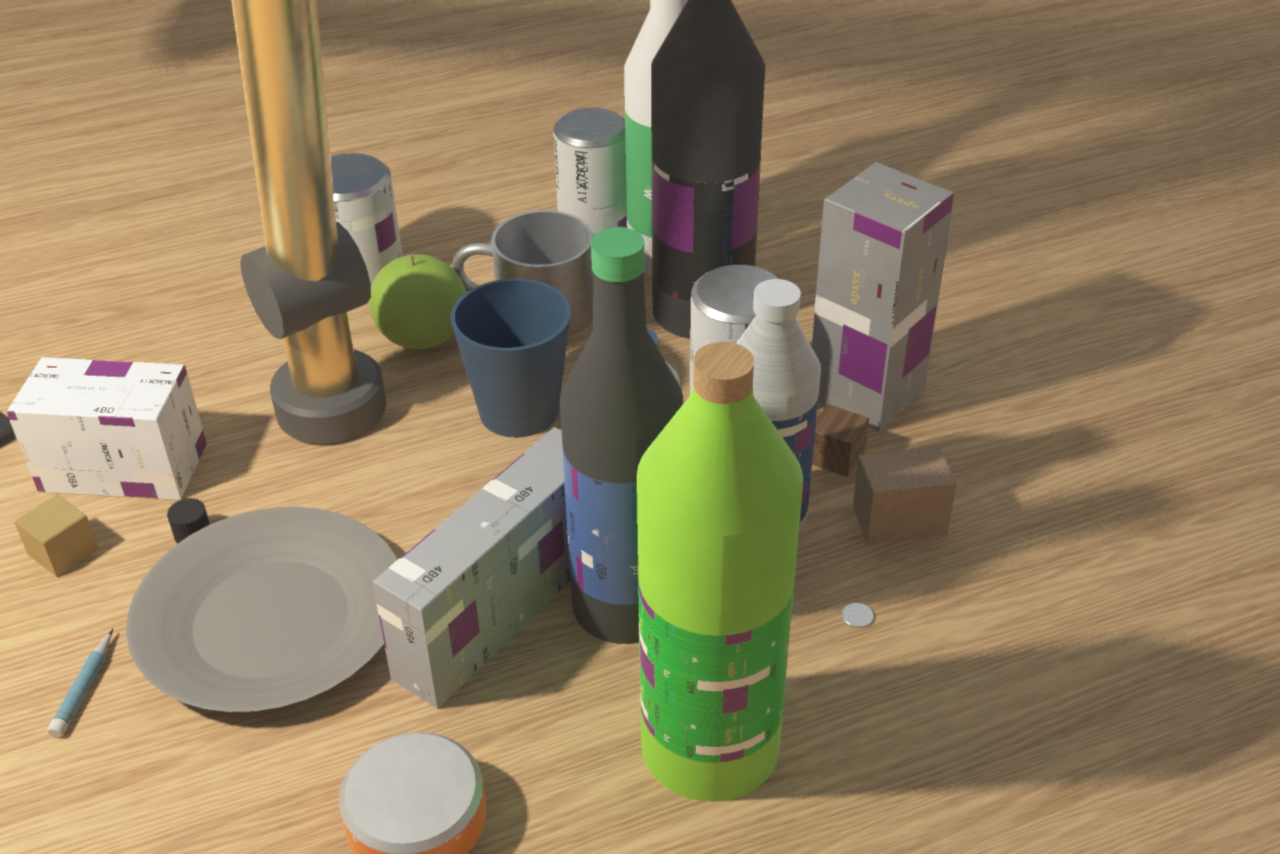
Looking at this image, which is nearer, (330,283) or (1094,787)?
(1094,787)

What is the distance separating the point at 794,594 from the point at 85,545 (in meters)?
0.509

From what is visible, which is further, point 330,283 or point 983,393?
point 983,393

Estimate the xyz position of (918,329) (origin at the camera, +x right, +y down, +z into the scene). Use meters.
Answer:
(0.214, -0.075, 1.121)

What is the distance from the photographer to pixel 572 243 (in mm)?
1265

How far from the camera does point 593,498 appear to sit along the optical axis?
90.5cm

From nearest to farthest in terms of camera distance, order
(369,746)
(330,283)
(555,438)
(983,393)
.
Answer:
(369,746), (555,438), (330,283), (983,393)

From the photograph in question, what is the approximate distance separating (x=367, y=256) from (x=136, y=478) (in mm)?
287

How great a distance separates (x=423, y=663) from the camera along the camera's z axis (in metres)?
0.924

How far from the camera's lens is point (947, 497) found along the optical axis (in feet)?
3.401

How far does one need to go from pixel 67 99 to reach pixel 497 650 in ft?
3.053

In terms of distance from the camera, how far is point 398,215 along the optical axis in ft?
4.563

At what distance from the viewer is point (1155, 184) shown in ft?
4.653

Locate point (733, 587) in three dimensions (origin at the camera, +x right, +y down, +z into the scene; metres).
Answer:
(0.049, 0.084, 0.767)

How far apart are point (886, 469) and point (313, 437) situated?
442 millimetres

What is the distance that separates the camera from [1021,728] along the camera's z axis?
93.3cm

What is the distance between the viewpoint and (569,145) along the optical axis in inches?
49.52
